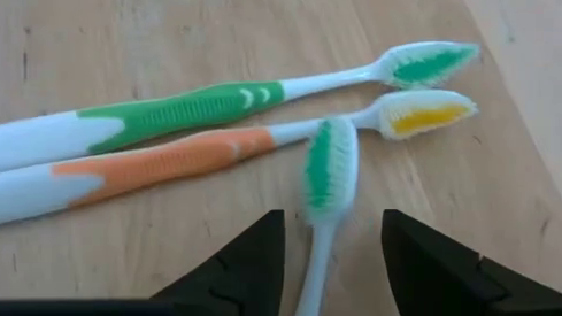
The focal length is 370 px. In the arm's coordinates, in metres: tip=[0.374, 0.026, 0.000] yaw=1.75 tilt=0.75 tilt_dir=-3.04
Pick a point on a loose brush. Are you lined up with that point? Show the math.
Loose brush: pixel (323, 200)
Where the gripper would land, going straight down: (333, 223)
Error right in the picture ≈ -0.004 m
Error up in the picture ≈ 0.004 m
Picture right, in the arm's axes = (cos(yaw), sin(yaw)) = (cos(1.75), sin(1.75)) = (-0.178, 0.984)
Picture up, in the arm's axes = (-sin(yaw), cos(yaw)) = (-0.984, -0.178)
Move = error right × picture right + error up × picture up = -0.004 × (-0.178, 0.984) + 0.004 × (-0.984, -0.178) = (-0.003, -0.005) m
New position = tip + move = (0.374, 0.026) + (-0.003, -0.005) = (0.371, 0.021) m
Distance to move = √((-0.003)² + (-0.005)²) = 0.006 m
Lined up (within 0.02 m)? 0.006 < 0.02, so yes
